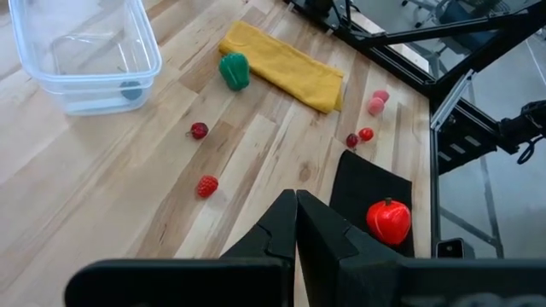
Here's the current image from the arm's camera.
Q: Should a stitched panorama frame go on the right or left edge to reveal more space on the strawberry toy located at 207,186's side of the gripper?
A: left
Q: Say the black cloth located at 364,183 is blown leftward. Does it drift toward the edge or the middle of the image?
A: the middle
